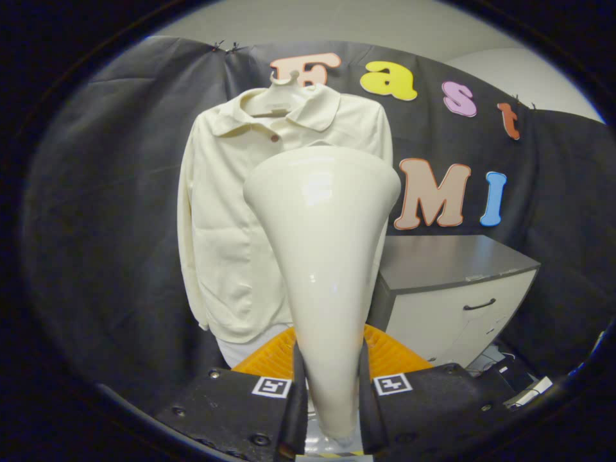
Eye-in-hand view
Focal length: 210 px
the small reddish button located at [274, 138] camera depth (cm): 33.2
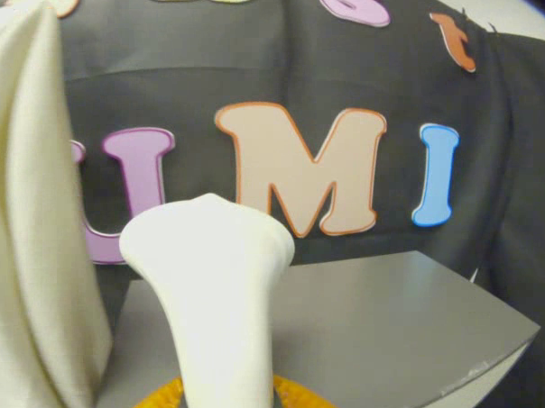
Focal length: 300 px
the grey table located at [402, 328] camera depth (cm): 29.4
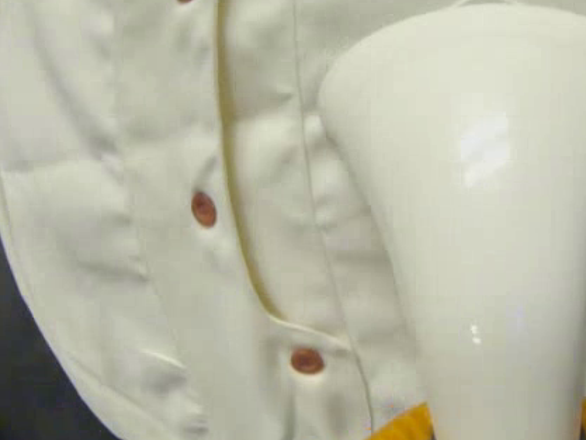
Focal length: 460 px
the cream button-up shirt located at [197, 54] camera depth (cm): 17.5
